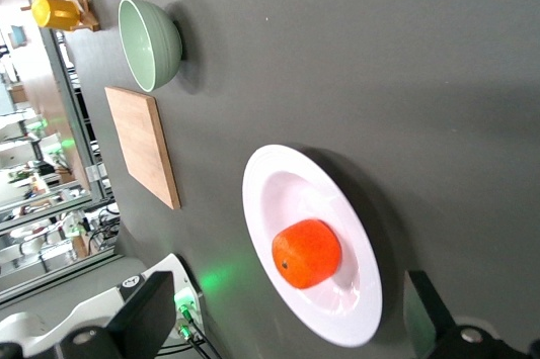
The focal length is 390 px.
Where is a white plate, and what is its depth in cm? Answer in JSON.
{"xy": [288, 190], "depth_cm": 43.4}
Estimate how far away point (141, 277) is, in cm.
88.8
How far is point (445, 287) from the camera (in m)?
0.311
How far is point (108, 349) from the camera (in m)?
0.105
